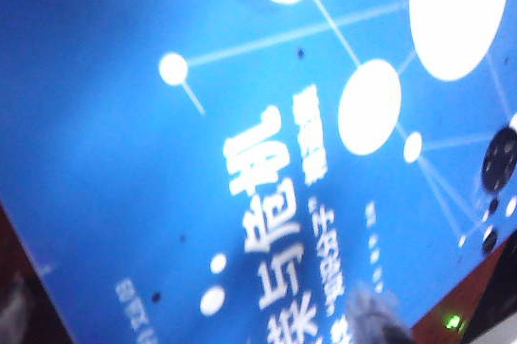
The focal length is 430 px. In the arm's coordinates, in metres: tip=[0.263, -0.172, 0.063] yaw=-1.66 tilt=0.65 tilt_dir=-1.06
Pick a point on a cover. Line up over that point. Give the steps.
Cover: pixel (204, 122)
Where the gripper would land: (174, 291)
Error right in the picture ≈ 0.004 m
Error up in the picture ≈ 0.040 m
Picture right, in the arm's axes = (cos(yaw), sin(yaw)) = (cos(-1.66), sin(-1.66)) = (-0.089, -0.996)
Picture up, in the arm's axes = (-sin(yaw), cos(yaw)) = (0.996, -0.089)
Move = error right × picture right + error up × picture up = 0.004 × (-0.089, -0.996) + 0.040 × (0.996, -0.089) = (0.039, -0.008) m
Target = tip + move = (0.263, -0.172) + (0.039, -0.008) = (0.302, -0.180) m
Length of the move = √(0.039² + (-0.008)²) = 0.040 m
Lined up before moving (within 0.02 m)? 0.040 ≥ 0.02, so no
